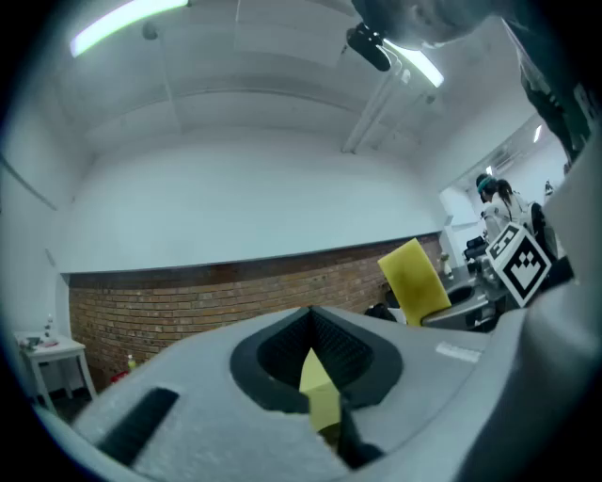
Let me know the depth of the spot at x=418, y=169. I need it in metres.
2.33
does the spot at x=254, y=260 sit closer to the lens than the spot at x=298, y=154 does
Yes
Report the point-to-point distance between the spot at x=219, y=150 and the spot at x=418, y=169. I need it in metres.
3.50
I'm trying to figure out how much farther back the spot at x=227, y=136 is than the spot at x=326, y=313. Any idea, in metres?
1.22
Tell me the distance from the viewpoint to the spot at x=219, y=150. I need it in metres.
1.23
